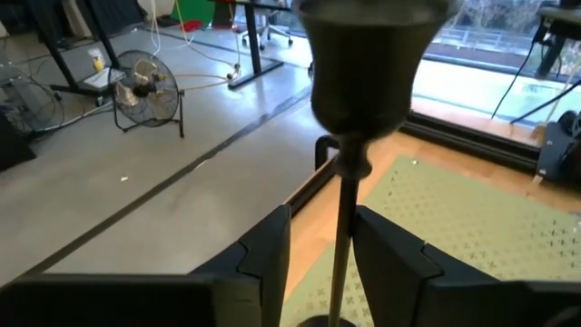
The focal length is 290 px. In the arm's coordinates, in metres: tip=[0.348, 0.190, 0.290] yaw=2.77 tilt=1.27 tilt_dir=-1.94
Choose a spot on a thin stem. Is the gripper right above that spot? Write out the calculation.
Thin stem: at (343, 237)
Going straight down, the gripper lands at: (320, 217)
Error right in the image ≈ 0.007 m
Error up in the image ≈ -0.008 m
Image right, in the arm's axes = (cos(yaw), sin(yaw)) = (cos(2.77), sin(2.77)) = (-0.932, 0.363)
Image up, in the arm's axes = (-sin(yaw), cos(yaw)) = (-0.363, -0.932)
Move = error right × image right + error up × image up = 0.007 × (-0.932, 0.363) + (-0.008) × (-0.363, -0.932) = (-0.004, 0.010) m
Target = tip + move = (0.348, 0.190) + (-0.004, 0.010) = (0.344, 0.200) m
Distance to move = √((-0.004)² + 0.010²) = 0.011 m
Lined up (within 0.02 m)? 0.011 < 0.02, so yes
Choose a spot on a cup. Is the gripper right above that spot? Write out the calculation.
Cup: at (364, 63)
Going straight down, the gripper lands at: (320, 217)
Error right in the image ≈ 0.008 m
Error up in the image ≈ -0.009 m (measured in the arm's xy plane; from this camera angle, the point appears above the landing spot)
Image right, in the arm's axes = (cos(yaw), sin(yaw)) = (cos(2.77), sin(2.77)) = (-0.932, 0.363)
Image up, in the arm's axes = (-sin(yaw), cos(yaw)) = (-0.363, -0.932)
Move = error right × image right + error up × image up = 0.008 × (-0.932, 0.363) + (-0.009) × (-0.363, -0.932) = (-0.004, 0.011) m
Target = tip + move = (0.348, 0.190) + (-0.004, 0.011) = (0.344, 0.201) m
Distance to move = √((-0.004)² + 0.011²) = 0.012 m
Lined up (within 0.02 m)? 0.012 < 0.02, so yes
